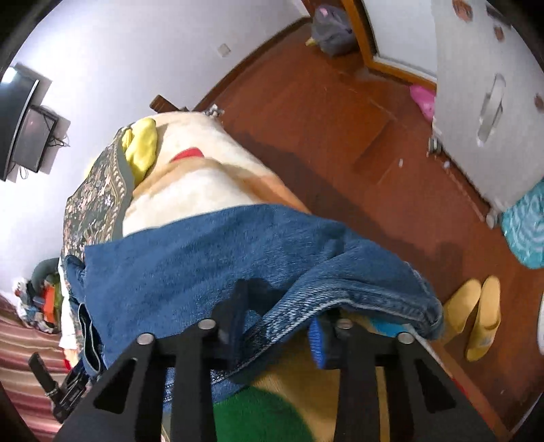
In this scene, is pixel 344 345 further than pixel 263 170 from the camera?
No

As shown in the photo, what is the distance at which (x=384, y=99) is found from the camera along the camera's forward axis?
0.682 m

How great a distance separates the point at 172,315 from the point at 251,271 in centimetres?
5.8

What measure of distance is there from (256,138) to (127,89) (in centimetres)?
99.0

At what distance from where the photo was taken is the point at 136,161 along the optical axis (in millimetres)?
323

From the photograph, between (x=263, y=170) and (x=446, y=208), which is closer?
(x=263, y=170)

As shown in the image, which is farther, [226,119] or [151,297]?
[226,119]

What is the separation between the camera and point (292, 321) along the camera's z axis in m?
0.085

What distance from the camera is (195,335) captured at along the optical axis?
0.213ft

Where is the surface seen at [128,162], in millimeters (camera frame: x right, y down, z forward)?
(-284, -130, 320)

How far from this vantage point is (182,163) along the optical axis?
0.243 m

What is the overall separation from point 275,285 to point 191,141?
13.71 inches

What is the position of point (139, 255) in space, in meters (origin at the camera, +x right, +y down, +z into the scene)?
(-0.111, 0.022, 0.146)

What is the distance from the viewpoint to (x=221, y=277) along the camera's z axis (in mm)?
120

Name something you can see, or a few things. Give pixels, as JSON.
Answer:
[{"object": "white cabinet", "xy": [486, 95]}]

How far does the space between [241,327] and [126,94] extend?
1.560m

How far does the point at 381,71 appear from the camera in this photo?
0.708m

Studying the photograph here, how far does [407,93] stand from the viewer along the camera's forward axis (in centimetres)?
62.9
